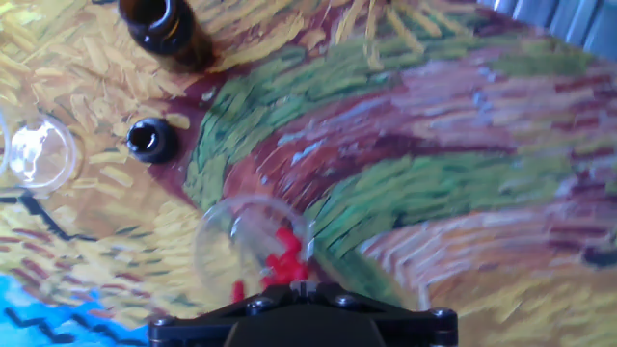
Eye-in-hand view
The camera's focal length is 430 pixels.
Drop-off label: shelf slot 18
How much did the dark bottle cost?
The photo can't show what the bottle cost.
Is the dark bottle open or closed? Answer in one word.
Open
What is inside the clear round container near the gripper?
Small red pieces
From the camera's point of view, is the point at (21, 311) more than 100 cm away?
No.
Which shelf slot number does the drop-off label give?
The label gives shelf slot 18.
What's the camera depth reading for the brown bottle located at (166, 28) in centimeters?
The distance from the camera to the brown bottle located at (166, 28) is 33.1 cm.
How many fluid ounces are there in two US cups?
There are 16 US fluid ounces in two US cups.
